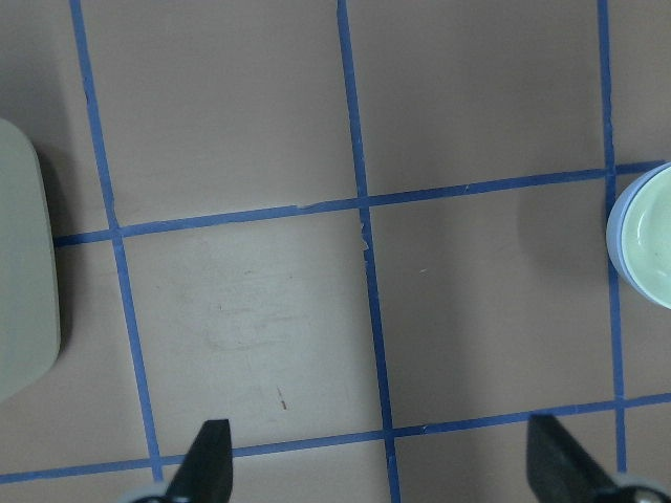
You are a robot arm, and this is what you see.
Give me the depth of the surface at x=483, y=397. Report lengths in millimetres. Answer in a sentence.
From where the picture was taken, the surface at x=483, y=397 is about 507 mm away.
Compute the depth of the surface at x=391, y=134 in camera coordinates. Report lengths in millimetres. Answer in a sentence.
Relative to the camera, the surface at x=391, y=134 sits at a depth of 458 mm.
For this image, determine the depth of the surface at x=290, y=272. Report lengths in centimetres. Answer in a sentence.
Measured from the camera, the surface at x=290, y=272 is 48.0 cm away.
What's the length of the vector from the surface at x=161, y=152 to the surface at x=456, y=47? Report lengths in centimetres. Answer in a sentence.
The direct distance between the surface at x=161, y=152 and the surface at x=456, y=47 works out to 28.7 cm.
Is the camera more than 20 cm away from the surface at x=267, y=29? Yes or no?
Yes
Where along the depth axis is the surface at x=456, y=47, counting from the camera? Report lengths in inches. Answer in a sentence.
From the viewpoint of this photo, the surface at x=456, y=47 is 17.5 in away.
